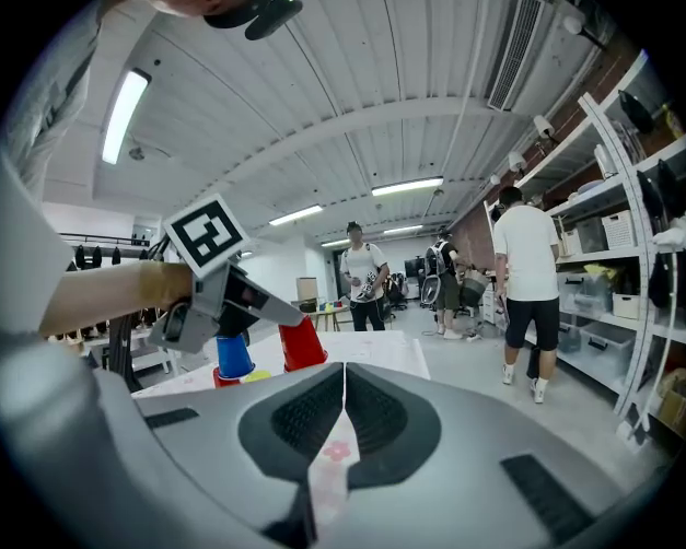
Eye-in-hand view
Range to pixel [409, 162]? Use meters. -> 2.38 m
From where this photo was taken, how far away is pixel [477, 373]? Use meters. -> 1.20 m
depth check: pixel [400, 220] beyond pixel [370, 282]? -> yes
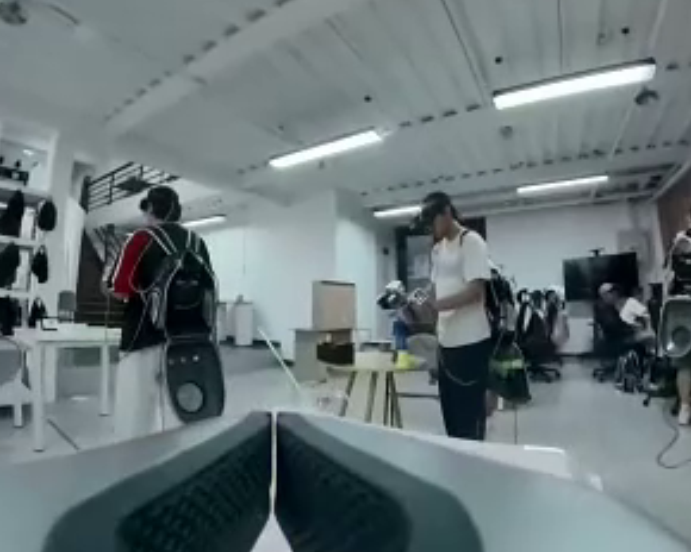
Range to pixel [306, 158]? Use meters. -> 3.32 m
From where this photo was taken, how far away is pixel [156, 93]? Use meters. -> 2.53 m
depth check: pixel [530, 255] beyond pixel [8, 415]? -> yes
